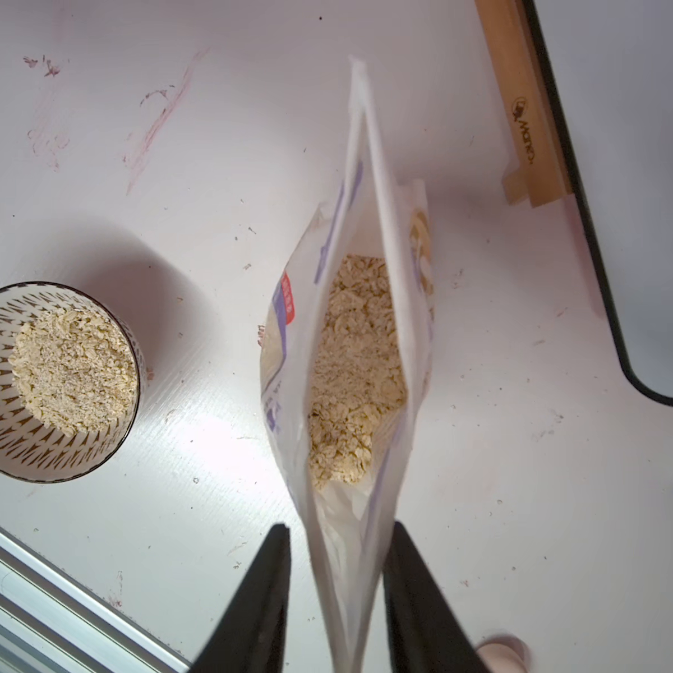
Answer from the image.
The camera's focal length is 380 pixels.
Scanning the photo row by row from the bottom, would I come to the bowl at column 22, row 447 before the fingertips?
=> no
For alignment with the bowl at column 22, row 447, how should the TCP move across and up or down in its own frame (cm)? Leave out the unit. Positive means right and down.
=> -20.2, 8.4
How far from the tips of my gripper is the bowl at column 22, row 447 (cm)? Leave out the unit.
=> 25.1
